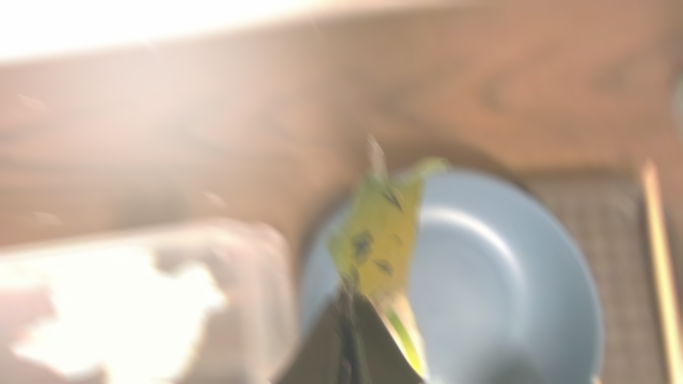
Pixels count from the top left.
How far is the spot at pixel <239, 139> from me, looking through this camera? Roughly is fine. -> 32 centimeters
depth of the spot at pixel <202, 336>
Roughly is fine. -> 28 centimeters
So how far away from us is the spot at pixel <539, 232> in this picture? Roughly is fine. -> 25 centimeters
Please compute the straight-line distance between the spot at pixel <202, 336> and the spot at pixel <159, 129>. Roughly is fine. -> 19 centimeters
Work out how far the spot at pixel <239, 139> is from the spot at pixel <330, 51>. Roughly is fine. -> 12 centimeters
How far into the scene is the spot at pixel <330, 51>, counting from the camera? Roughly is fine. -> 33 centimeters
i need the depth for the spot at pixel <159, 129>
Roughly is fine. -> 33 centimeters
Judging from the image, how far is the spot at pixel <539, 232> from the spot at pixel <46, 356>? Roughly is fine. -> 39 centimeters
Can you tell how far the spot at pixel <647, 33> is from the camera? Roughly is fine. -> 30 centimeters
